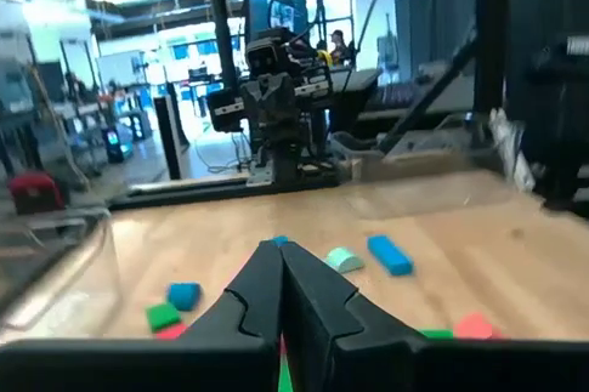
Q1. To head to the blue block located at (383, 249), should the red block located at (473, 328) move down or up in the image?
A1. Up

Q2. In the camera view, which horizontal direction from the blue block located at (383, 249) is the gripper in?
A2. Left

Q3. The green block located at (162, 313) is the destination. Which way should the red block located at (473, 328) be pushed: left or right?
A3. Left

